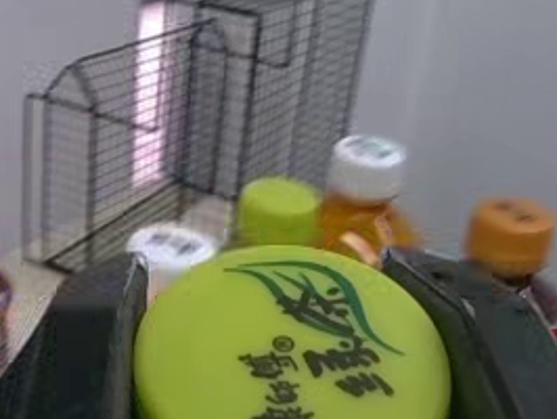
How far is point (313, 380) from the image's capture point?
0.248 ft

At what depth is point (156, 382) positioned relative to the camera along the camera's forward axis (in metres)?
0.07

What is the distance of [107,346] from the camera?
2.78 inches

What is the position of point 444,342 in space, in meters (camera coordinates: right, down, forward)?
(0.016, 0.013, 0.081)

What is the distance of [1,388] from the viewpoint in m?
0.07

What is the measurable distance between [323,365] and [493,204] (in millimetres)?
275

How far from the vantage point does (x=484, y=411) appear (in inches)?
2.72

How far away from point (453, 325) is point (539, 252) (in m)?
0.27

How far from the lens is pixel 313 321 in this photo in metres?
0.08

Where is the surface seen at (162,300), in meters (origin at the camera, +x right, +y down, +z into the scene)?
(-0.012, 0.009, 0.085)

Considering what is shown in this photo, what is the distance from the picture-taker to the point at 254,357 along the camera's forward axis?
7.8 centimetres

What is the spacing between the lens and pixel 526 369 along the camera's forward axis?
70 millimetres

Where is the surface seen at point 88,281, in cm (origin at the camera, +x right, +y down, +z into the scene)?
(-1.9, 0.7, 8.3)

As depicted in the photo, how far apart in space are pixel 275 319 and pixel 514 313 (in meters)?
0.02

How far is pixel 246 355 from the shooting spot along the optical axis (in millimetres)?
78
